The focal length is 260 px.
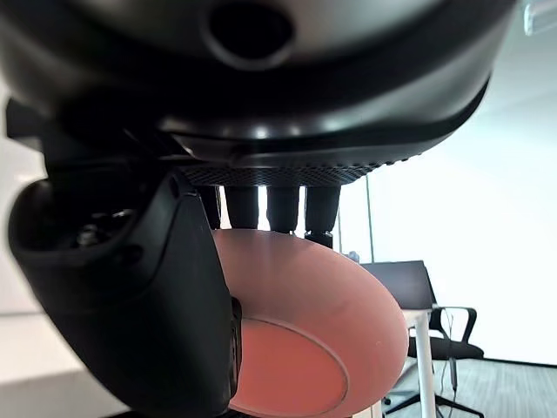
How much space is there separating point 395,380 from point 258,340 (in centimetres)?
6.5

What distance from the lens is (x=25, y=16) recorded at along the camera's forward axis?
3.6 cm

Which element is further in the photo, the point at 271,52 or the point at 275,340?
the point at 275,340

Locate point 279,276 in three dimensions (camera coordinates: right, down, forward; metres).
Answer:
(0.001, 0.023, 0.103)

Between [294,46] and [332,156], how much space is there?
2.6 cm

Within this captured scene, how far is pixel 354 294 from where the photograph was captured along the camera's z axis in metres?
0.106

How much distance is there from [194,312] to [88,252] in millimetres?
26

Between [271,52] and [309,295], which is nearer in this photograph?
[271,52]

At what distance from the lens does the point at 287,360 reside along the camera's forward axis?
4.68 inches

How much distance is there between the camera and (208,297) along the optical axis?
67 mm

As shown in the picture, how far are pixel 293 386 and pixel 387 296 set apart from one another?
65 mm

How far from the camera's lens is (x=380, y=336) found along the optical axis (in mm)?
108

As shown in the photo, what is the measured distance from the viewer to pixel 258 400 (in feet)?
0.456

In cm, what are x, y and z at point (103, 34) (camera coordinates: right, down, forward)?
(-2.6, -2.8, 3.9)

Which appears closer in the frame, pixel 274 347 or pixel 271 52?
pixel 271 52

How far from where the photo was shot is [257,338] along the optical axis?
4.33 inches

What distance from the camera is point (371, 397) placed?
0.117 m
